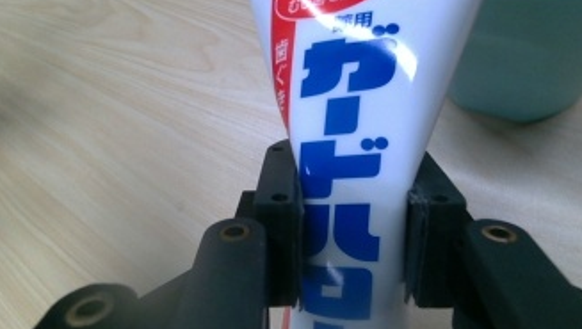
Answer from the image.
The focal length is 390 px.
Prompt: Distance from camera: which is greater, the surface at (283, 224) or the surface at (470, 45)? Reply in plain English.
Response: The surface at (470, 45), it's more distant.

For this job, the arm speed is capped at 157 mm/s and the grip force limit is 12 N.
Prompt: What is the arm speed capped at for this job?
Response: 157 mm/s

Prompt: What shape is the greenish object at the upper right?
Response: The part in view has a rounded bottom edge, like the base of a cup or other round container.

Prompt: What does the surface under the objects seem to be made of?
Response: Light wood or wood-look material

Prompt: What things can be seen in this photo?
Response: A white tube with blue Japanese lettering and a red stripe, black gripper jaws holding it, a light wood-grain surface and part of a greenish object.

